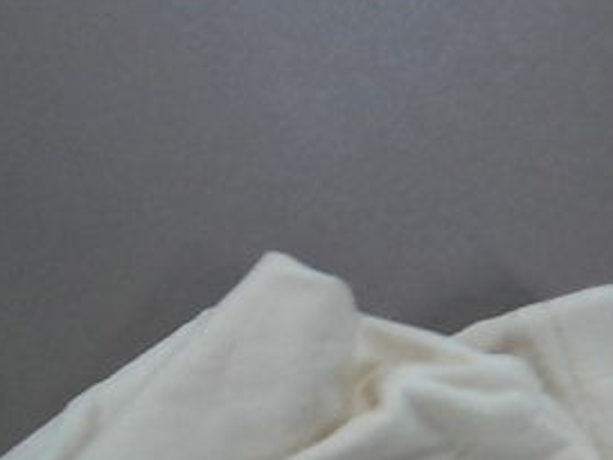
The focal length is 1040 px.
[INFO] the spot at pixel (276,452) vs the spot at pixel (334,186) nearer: The spot at pixel (276,452).
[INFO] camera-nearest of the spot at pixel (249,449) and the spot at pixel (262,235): The spot at pixel (249,449).
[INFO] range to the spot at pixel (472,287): 9 inches.
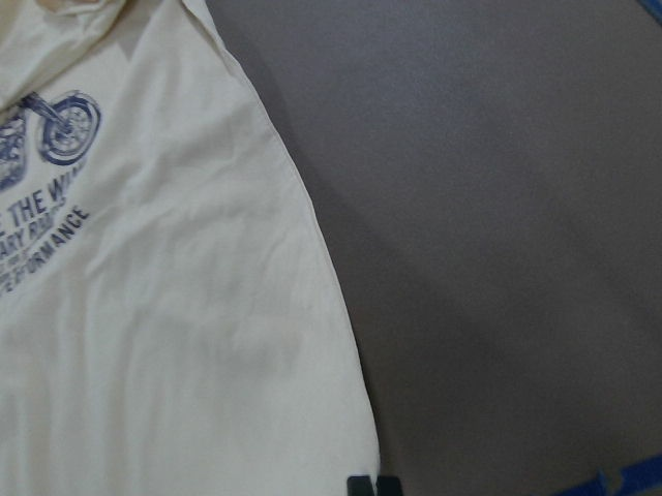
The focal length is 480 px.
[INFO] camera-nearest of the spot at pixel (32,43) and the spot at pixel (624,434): The spot at pixel (624,434).
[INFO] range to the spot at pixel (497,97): 10 inches.
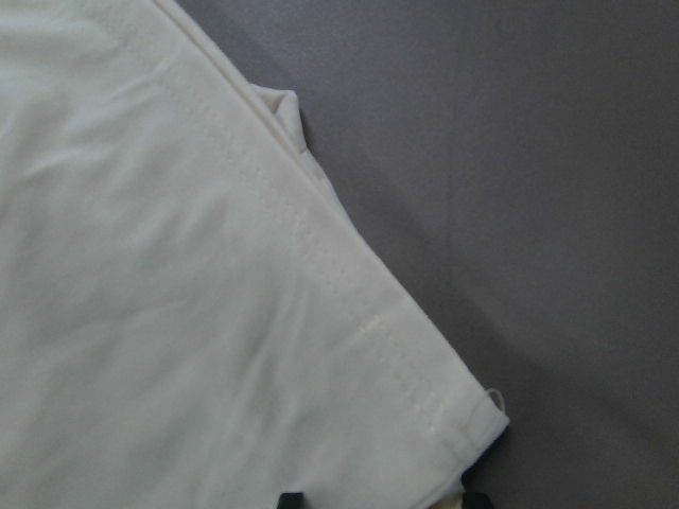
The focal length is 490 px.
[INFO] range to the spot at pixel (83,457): 6 inches.
